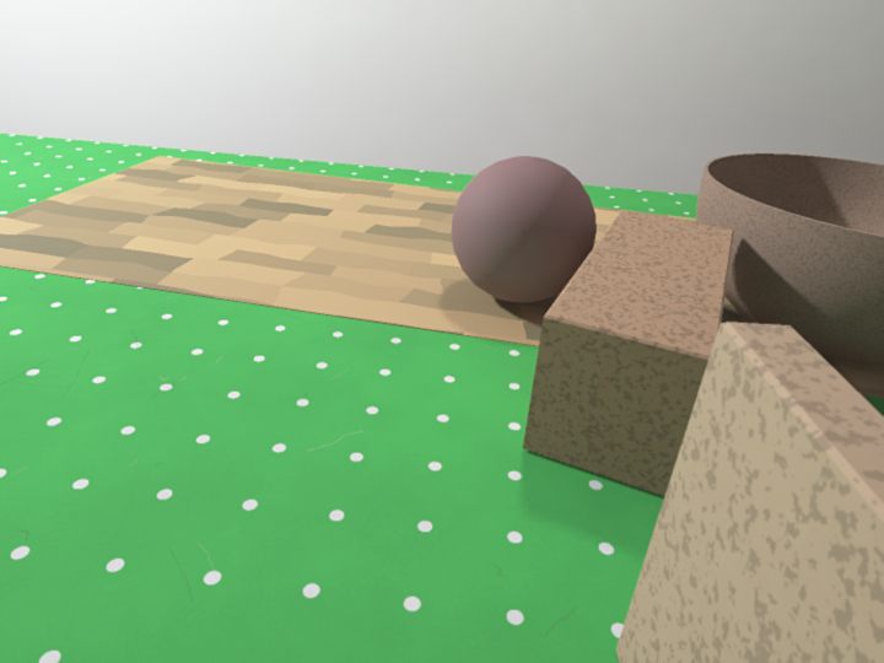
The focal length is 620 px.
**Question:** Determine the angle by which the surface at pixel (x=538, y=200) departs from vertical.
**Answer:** 40 deg.

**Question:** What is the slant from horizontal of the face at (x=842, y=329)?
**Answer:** 59 deg.

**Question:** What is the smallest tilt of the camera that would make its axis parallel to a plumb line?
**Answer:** 61 deg.

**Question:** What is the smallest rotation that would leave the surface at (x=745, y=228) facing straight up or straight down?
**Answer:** 85 deg.

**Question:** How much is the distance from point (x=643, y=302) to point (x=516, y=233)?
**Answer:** 3.2 inches.

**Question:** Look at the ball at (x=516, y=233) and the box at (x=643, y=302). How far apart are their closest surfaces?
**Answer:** 0.3 inches.

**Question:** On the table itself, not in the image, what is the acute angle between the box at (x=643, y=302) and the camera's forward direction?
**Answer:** 23 deg.

